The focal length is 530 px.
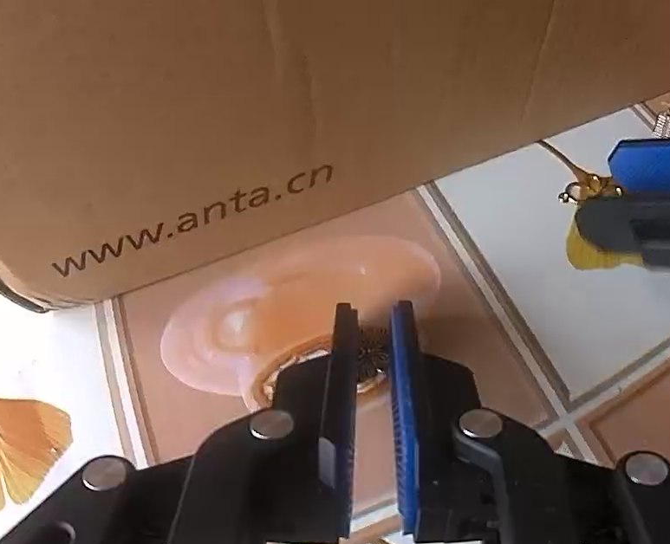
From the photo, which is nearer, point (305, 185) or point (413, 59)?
point (413, 59)

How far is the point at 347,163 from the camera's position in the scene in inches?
5.25

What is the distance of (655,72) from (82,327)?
20.7 cm

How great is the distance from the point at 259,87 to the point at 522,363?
0.089 m

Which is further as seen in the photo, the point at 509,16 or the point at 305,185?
the point at 305,185

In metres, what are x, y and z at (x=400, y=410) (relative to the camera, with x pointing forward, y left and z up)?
(0.091, -0.011, -0.024)

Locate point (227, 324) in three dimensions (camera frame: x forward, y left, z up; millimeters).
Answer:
(136, 28, -14)

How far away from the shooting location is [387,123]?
0.126 metres

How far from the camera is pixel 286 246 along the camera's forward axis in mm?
147

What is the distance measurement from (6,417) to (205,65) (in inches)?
4.21

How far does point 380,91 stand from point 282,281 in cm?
5.6

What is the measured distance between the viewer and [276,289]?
141 mm

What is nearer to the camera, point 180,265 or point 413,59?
point 413,59

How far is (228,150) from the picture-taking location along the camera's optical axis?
113 mm

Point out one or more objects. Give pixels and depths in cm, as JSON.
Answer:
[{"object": "torn cardboard box", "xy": [278, 29], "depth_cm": 9.1}]

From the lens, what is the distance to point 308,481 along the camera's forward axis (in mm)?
78

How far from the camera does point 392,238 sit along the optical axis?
14.7cm

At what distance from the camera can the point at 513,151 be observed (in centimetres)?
16.1
